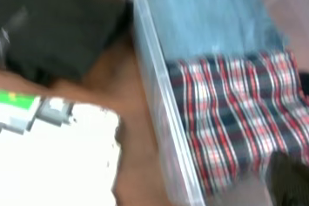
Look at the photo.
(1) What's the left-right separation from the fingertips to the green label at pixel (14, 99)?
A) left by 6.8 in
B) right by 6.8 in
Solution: A
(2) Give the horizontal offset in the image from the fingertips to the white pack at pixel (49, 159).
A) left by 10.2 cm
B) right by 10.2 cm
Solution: A
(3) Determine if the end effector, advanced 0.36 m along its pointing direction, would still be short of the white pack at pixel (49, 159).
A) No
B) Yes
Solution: A
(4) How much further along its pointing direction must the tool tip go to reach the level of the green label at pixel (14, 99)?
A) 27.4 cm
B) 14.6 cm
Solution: A
